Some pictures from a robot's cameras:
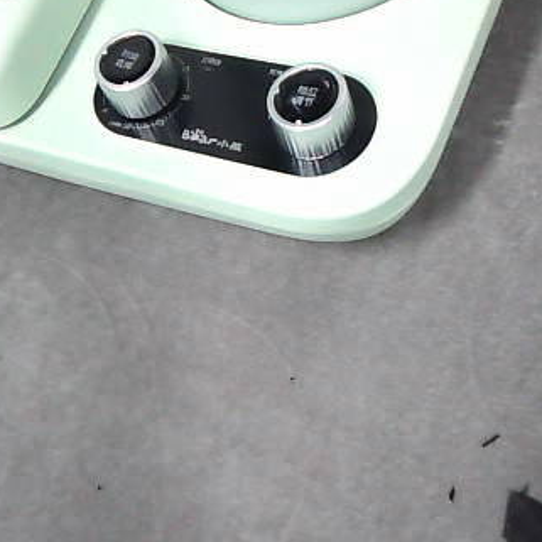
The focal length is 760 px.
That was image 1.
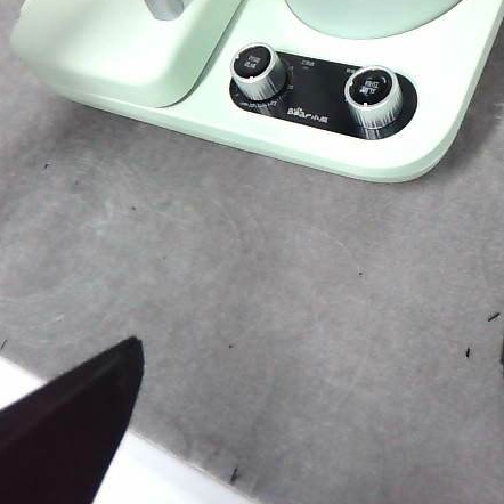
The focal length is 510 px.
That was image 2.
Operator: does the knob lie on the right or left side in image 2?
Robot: Right
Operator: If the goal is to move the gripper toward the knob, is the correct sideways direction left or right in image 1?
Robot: Left
